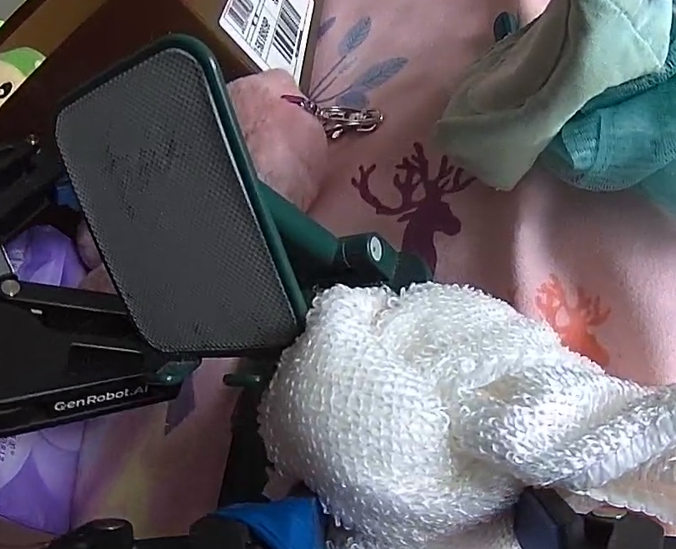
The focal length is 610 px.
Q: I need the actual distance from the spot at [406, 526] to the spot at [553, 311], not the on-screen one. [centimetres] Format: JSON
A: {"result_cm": 9}
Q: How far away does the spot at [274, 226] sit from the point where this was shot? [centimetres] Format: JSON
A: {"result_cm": 14}
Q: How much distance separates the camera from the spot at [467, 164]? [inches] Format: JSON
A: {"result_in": 8}
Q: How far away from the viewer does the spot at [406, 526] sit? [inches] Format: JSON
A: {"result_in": 5}
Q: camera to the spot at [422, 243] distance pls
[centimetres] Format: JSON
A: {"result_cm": 22}
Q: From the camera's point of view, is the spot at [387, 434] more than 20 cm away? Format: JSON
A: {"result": false}
